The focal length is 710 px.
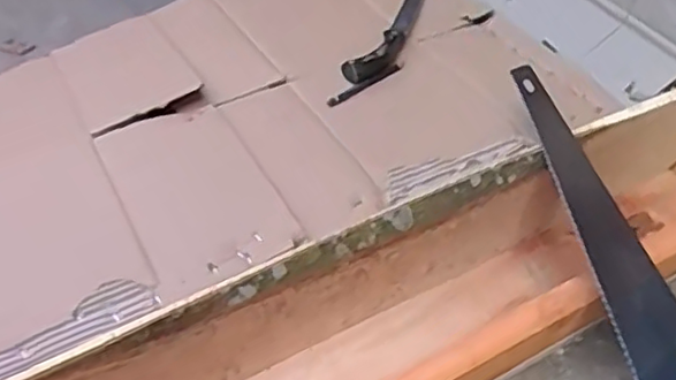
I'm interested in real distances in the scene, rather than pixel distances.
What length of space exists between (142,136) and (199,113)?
0.221 ft

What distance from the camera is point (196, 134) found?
0.829 meters

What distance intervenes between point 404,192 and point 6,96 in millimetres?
492

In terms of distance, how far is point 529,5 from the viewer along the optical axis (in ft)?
3.186

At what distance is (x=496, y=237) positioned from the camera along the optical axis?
793 millimetres

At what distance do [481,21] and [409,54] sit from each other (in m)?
0.138

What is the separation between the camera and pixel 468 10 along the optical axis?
96.4 cm

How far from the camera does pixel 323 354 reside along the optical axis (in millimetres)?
747

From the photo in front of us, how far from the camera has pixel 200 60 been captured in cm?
93.1

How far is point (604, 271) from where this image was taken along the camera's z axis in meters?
0.692

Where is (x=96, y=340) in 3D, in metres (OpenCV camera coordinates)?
(-0.193, 0.122, 0.597)

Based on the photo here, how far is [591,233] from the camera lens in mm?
708

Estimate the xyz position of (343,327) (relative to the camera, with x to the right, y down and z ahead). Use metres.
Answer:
(0.009, 0.148, 0.760)

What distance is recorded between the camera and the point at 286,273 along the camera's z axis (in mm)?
652

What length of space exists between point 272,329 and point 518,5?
0.584 metres

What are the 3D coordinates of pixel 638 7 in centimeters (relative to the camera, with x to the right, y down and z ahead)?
(37.7, -22.8, 84.9)
